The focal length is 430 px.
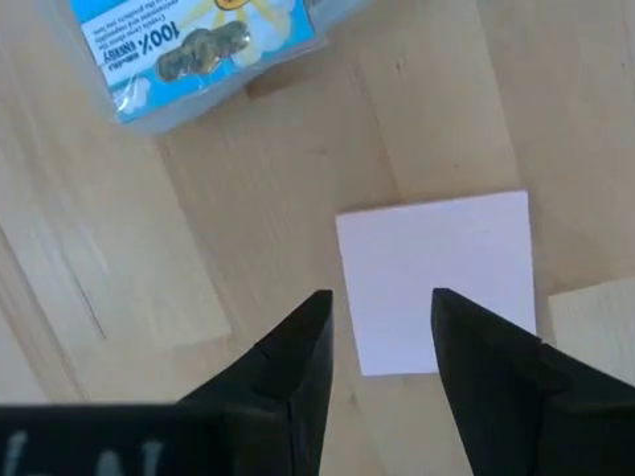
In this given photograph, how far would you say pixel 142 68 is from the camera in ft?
0.445

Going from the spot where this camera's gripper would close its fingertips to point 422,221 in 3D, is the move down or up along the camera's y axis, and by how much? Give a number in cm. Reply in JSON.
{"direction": "up", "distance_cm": 2.5}

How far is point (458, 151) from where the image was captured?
16.3cm

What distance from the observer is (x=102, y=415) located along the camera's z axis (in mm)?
35

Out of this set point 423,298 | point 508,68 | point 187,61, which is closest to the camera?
point 187,61

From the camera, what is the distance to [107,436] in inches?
1.38

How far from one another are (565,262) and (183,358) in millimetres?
180

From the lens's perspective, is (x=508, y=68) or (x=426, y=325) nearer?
(x=508, y=68)

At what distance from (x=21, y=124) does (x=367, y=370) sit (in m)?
0.191

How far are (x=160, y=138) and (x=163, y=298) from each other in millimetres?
75

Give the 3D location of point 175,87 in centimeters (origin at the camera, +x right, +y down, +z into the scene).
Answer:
(-4.4, -4.6, 13.4)

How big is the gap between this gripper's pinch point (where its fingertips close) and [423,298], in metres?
0.075

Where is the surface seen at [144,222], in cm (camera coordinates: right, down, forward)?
(-7.8, -0.7, 19.9)

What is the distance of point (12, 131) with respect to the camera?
0.200m

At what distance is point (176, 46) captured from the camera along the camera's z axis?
131mm

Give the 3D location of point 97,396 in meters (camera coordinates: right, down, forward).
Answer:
(-0.117, 0.084, 0.232)

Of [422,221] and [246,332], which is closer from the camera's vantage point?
[422,221]

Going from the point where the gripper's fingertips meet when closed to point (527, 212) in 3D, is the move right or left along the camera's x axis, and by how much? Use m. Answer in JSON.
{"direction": "right", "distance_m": 0.064}

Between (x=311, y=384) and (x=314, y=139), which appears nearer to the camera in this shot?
(x=311, y=384)

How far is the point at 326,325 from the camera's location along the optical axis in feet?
0.274

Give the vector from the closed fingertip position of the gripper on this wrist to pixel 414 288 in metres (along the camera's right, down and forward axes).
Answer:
(0.024, 0.003, 0.069)

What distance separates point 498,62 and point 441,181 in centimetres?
4.8

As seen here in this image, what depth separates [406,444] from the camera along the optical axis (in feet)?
0.659

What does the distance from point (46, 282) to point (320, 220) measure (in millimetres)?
144

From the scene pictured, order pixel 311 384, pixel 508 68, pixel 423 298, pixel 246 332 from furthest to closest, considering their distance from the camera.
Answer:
1. pixel 246 332
2. pixel 423 298
3. pixel 508 68
4. pixel 311 384

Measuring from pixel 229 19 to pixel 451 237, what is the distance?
110 mm

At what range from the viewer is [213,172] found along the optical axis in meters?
0.186
